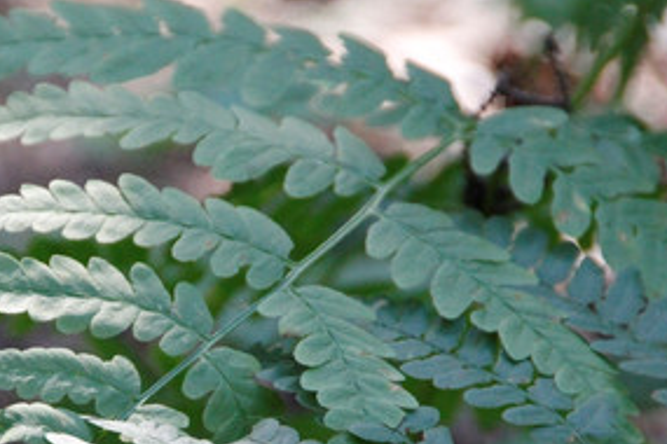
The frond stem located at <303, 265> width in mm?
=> 2 mm.
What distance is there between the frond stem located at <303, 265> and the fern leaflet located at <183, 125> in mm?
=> 35 mm.
